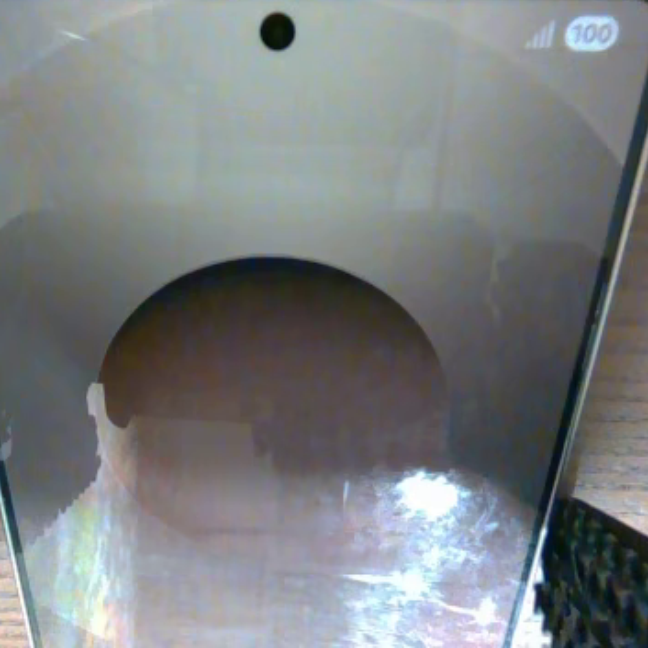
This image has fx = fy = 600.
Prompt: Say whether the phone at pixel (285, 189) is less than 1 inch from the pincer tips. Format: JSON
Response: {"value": false}

